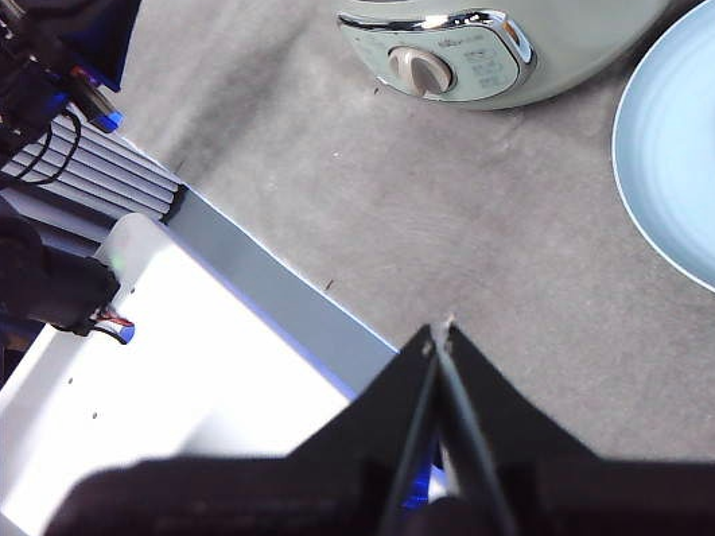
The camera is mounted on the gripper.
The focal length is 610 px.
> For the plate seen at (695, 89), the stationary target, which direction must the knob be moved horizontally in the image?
Right.
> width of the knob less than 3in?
Yes.
